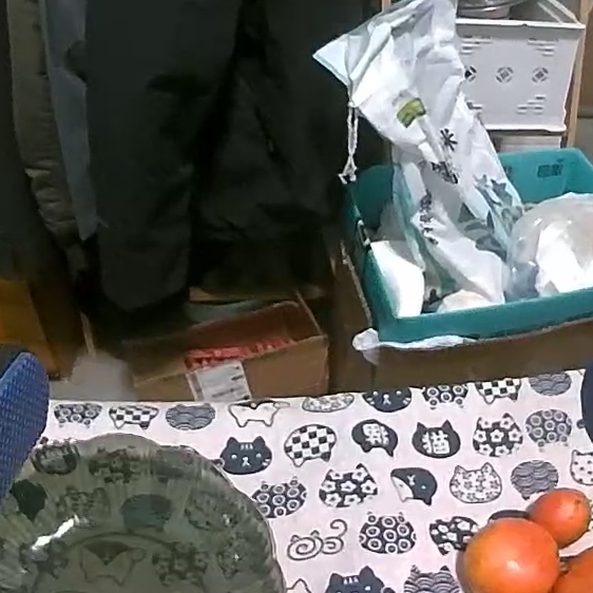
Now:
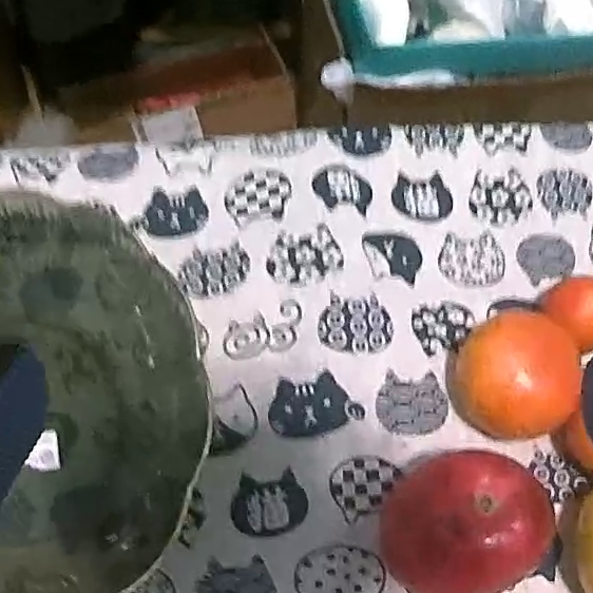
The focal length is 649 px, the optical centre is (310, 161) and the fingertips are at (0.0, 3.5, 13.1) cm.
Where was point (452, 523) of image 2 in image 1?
out of view
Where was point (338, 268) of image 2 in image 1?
[373, 495]
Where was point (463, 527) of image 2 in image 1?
out of view
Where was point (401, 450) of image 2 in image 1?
out of view
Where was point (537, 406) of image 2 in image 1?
[525, 584]
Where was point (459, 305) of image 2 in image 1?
[466, 518]
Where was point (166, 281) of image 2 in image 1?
[244, 507]
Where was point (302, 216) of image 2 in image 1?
[345, 458]
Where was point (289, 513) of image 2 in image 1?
out of view
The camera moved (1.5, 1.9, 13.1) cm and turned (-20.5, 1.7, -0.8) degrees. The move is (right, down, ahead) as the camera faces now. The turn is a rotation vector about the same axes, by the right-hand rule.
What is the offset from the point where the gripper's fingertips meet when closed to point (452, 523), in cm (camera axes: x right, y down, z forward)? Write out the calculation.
Same point in image 1: out of view, so can't triangulate
Estimated depth ≈ 22.5 cm
Right of the camera ≈ 5.6 cm
Down from the camera ≈ 14.4 cm
Offset = (right, down, depth) − fingertips = (5.6, 14.4, 22.5) − (0.0, 3.5, 13.1) = (5.6, 10.9, 9.4) cm
Between the fingers? no
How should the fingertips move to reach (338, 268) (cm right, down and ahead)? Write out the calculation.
Same point in image 1: (373, 495)
Lens distortion: too large to triangulate
Estimated depth ≈ 34.9 cm
Right of the camera = (x − centre x) × depth / focal length = (338 − 310) × 34.9 / 649 = 1.5 cm
Down from the camera = (y − centre y) × depth / focal length = (268 − 161) × 34.9 / 649 = 5.8 cm
Offset = (right, down, depth) − fingertips = (1.5, 5.8, 34.9) − (0.0, 3.5, 13.1) = (1.5, 2.3, 21.8) cm
Between the fingers? no
